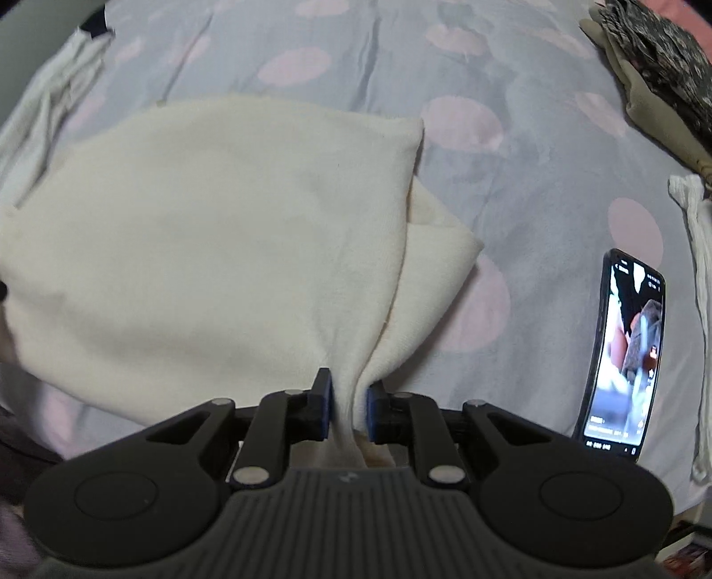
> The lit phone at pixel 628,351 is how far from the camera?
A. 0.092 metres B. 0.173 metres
B
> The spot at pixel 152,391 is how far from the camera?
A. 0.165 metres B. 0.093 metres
A
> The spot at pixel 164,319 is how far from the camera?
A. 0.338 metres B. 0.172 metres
B
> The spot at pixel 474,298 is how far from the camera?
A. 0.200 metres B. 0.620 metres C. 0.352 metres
A
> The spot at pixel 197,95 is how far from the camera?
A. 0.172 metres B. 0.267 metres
B
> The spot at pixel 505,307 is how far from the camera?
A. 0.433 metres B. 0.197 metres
B
